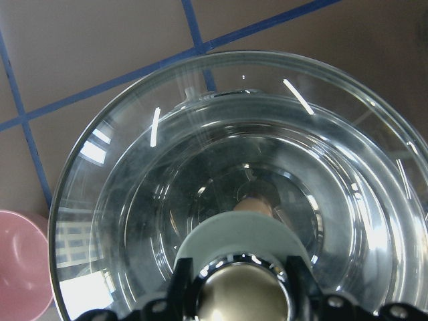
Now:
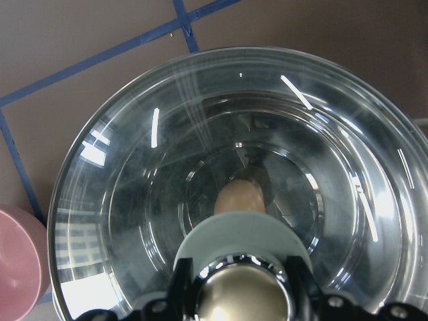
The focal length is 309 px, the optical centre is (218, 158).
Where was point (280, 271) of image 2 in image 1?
moved
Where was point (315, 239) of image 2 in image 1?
[315, 256]
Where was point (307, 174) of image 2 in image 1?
[308, 196]
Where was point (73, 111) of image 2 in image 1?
hidden
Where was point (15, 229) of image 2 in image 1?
[34, 235]
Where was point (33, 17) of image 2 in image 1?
[62, 41]
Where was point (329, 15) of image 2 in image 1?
[333, 50]
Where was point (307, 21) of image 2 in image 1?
[312, 54]
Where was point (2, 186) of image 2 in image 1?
[24, 194]
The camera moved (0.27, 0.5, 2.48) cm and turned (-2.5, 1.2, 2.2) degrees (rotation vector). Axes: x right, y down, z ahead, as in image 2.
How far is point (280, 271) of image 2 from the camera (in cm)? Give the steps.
Same point in image 1: it moved, so can't triangulate
Depth by eye ≈ 13.1 cm
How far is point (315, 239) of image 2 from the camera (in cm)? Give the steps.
Same point in image 1: (315, 256)
Lens distortion: small
Corrected for the turn = (315, 256) rotated by (2.5, -1.2, -2.2) degrees = (310, 237)
Parallax in x = 310 − 315 = -5 px, too small to triangulate
Depth by eye ≈ 27.2 cm
